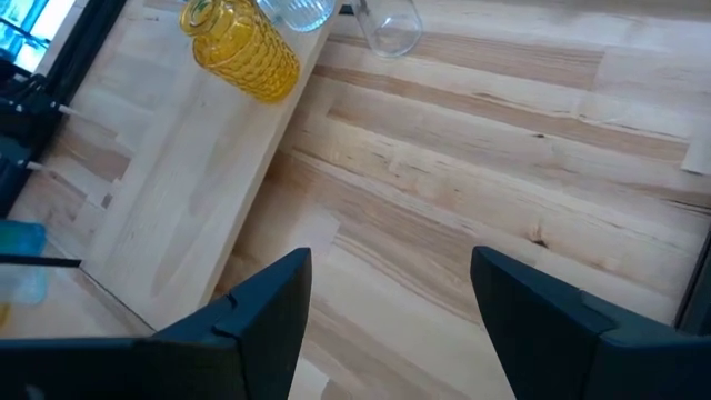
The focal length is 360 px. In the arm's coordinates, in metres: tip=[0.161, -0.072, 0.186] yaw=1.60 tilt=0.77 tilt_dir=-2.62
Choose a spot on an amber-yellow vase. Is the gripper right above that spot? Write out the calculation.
Amber-yellow vase: at (242, 51)
Where the gripper would land: (484, 292)
Gap right in the picture ≈ -0.158 m
Gap up in the picture ≈ 0.194 m
Picture right, in the arm's axes = (cos(yaw), sin(yaw)) = (cos(1.60), sin(1.60)) = (-0.029, 1.000)
Picture up, in the arm's axes = (-sin(yaw), cos(yaw)) = (-1.000, -0.029)
Move = gap right × picture right + gap up × picture up = -0.158 × (-0.029, 1.000) + 0.194 × (-1.000, -0.029) = (-0.189, -0.164) m
Target = tip + move = (0.161, -0.072) + (-0.189, -0.164) = (-0.028, -0.236) m
Length of the move = √((-0.189)² + (-0.164)²) = 0.250 m
Lined up (within 0.02 m)? 0.250 ≥ 0.02, so no
